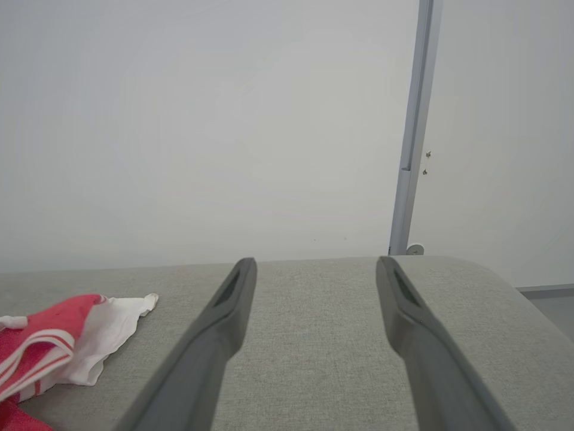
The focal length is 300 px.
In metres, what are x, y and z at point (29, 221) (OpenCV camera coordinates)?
(-0.491, 0.012, 0.591)

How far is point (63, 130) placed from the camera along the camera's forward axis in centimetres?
52.7

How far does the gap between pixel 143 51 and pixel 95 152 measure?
194mm

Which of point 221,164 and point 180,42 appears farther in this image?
point 221,164

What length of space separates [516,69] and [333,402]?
2.319ft

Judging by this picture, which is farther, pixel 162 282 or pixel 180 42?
pixel 180 42

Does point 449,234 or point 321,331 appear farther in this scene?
point 449,234

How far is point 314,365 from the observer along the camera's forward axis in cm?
28.8

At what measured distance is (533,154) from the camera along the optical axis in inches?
25.03

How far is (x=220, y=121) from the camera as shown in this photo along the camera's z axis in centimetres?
53.5

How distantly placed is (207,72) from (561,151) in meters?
0.788

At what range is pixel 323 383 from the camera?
0.889 ft

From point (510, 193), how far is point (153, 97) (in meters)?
0.791

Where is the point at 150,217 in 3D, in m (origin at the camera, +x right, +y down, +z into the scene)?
(-0.265, 0.004, 0.600)

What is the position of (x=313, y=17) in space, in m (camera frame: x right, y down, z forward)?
(0.043, -0.322, 0.476)

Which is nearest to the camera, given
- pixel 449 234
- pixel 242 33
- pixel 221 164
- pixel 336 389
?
pixel 336 389

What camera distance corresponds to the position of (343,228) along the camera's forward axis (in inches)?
24.75

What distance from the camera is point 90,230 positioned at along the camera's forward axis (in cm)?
60.4

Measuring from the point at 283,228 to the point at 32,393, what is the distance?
436 millimetres

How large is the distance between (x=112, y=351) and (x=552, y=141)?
2.959 feet

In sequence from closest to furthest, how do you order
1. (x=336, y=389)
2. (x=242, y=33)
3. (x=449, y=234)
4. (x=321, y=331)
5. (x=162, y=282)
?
(x=336, y=389) < (x=321, y=331) < (x=162, y=282) < (x=242, y=33) < (x=449, y=234)

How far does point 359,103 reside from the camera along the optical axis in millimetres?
529

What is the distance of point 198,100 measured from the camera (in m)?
0.519
